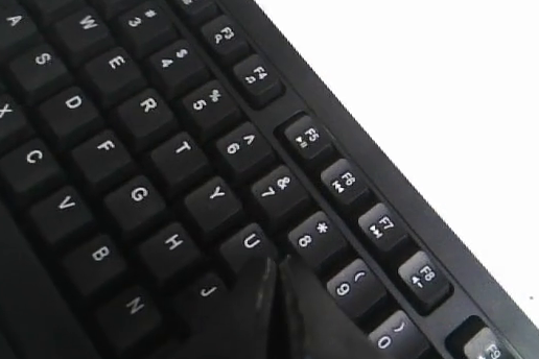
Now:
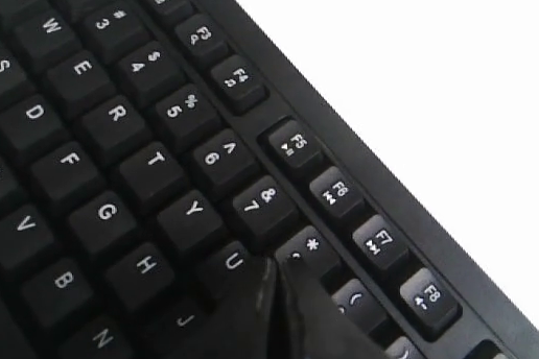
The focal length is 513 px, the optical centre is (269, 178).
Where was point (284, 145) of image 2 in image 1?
[298, 138]
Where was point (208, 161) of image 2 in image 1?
[229, 151]
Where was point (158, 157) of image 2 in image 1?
[185, 145]
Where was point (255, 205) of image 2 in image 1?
[271, 191]
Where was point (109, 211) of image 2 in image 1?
[141, 193]
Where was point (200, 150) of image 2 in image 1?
[222, 141]
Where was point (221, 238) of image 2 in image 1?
[241, 220]
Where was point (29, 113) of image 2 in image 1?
[69, 103]
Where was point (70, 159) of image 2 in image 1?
[106, 145]
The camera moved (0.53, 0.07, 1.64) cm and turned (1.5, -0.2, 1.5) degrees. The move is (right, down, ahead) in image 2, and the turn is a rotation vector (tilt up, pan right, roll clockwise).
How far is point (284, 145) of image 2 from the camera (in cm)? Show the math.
In image 1: (298, 138)
Lens distortion: small
With the camera's turn undone = (298, 138) rotated by (-1.5, 0.2, -1.5) degrees = (299, 151)
Shift in x = 299 - 284 = 15 px
Pixels from centre = 299 - 269 = 30 px
Depth = (focal length * move right - pixels from centre * move ahead) / shift = (513 * 0.53 - 30 * 1.64) / 15 = (271.89 - 49.2) / 15 = 222.69 / 15 = 14.8 cm
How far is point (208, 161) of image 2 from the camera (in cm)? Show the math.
In image 1: (229, 151)
Lens distortion: small
With the camera's turn undone = (229, 151) rotated by (-1.5, 0.2, -1.5) degrees = (230, 165)
Shift in x = 230 - 208 = 22 px
Pixels from centre = 230 - 269 = -39 px
Depth = (focal length * move right - pixels from centre * move ahead) / shift = (513 * 0.53 - (-39) * 1.64) / 22 = (271.89 - (-63.96)) / 22 = 335.85 / 22 = 15.3 cm
